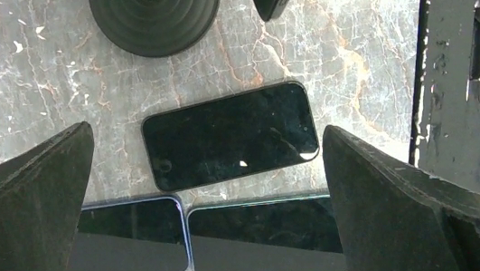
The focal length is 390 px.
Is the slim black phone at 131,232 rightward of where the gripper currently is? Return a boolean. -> False
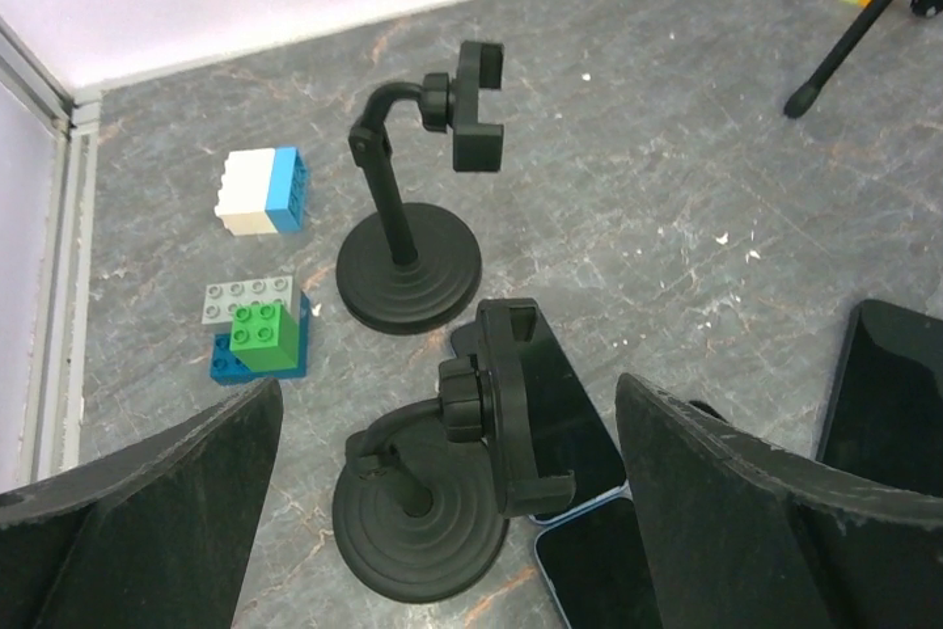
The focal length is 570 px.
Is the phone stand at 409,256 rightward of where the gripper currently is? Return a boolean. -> False
